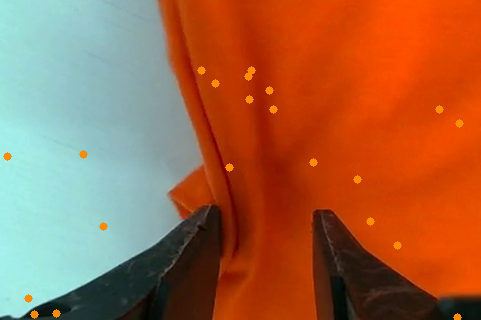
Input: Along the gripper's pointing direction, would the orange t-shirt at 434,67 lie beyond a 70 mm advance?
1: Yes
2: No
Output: 2
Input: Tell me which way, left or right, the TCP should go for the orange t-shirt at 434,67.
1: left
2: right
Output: 2
